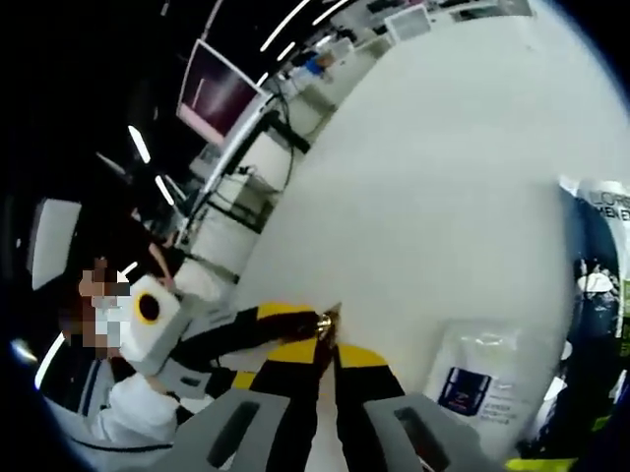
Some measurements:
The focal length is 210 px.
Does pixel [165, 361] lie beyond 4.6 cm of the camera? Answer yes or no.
yes
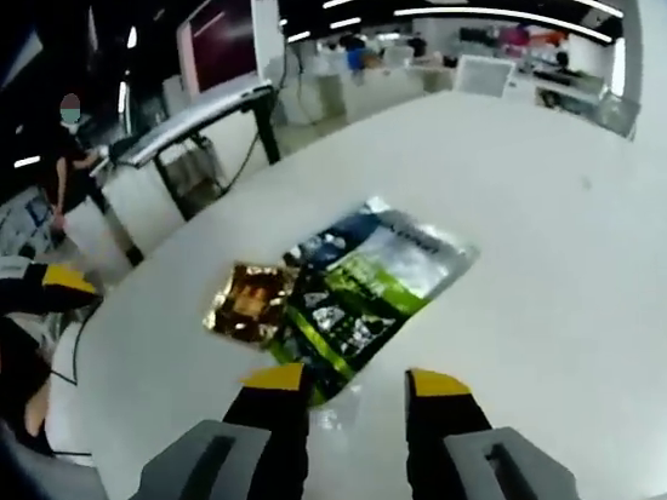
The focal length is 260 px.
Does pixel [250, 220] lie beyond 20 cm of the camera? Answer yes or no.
yes
